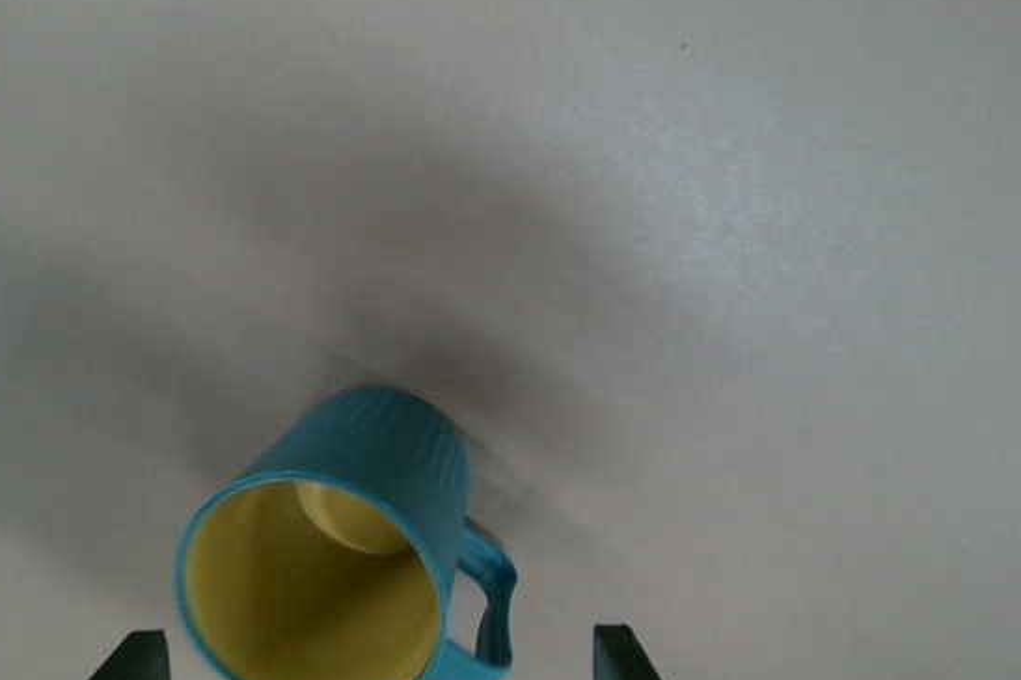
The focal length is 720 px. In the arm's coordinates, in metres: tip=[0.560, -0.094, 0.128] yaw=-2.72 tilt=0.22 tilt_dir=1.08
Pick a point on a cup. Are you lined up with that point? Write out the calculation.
Cup: at (319, 565)
Spot straight below the gripper: (422, 535)
Gap right in the picture ≈ -0.051 m
Gap up in the picture ≈ -0.044 m
Picture right, in the arm's axes = (cos(yaw), sin(yaw)) = (cos(-2.72), sin(-2.72)) = (-0.912, -0.409)
Picture up, in the arm's axes = (-sin(yaw), cos(yaw)) = (0.409, -0.912)
Move = gap right × picture right + gap up × picture up = -0.051 × (-0.912, -0.409) + (-0.044) × (0.409, -0.912) = (0.029, 0.061) m
New position = tip + move = (0.560, -0.094) + (0.029, 0.061) = (0.589, -0.033) m
Distance to move = √(0.029² + 0.061²) = 0.068 m
Lined up (within 0.02 m)? 0.068 ≥ 0.02, so no
